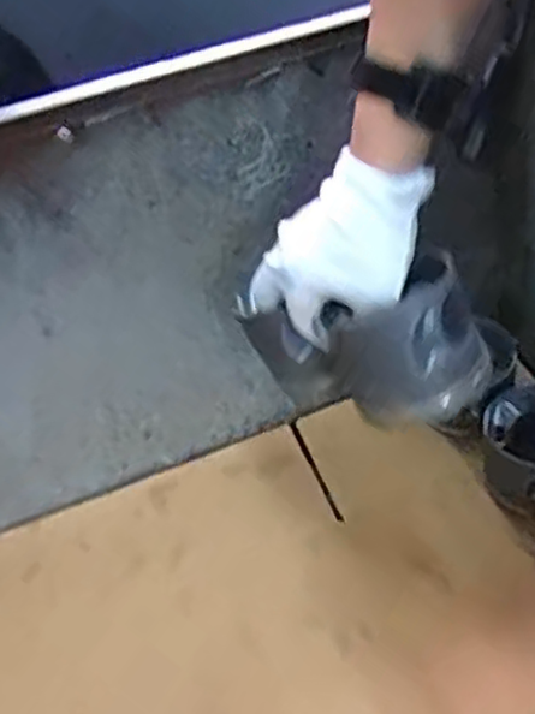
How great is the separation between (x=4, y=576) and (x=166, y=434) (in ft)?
0.585

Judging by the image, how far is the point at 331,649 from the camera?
0.666 metres

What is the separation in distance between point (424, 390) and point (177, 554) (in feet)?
1.129

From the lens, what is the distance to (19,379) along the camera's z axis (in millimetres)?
688

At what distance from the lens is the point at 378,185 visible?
472 mm

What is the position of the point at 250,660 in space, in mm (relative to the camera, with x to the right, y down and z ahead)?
(-12, 235, 674)

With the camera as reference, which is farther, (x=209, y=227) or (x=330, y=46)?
(x=209, y=227)

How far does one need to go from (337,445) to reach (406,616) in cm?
17.5

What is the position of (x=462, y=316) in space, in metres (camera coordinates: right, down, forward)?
(0.114, -0.023, 0.478)

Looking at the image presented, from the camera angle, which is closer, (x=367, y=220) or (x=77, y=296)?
(x=367, y=220)

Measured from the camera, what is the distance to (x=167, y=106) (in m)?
0.568

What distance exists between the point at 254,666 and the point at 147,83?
0.444 meters

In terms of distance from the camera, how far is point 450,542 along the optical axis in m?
0.701

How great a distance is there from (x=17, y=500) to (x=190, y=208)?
12.42 inches

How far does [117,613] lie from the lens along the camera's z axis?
711mm

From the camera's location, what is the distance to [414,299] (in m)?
0.477

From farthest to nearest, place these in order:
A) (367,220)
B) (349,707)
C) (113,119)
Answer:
(349,707)
(113,119)
(367,220)

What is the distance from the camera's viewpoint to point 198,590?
0.717m

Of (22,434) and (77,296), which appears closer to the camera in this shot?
(77,296)

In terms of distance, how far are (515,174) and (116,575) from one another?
49.9cm

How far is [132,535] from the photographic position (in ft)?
2.465

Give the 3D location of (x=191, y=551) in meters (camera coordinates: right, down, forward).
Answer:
(-0.064, 0.166, 0.741)

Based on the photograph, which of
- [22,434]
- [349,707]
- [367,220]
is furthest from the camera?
[22,434]
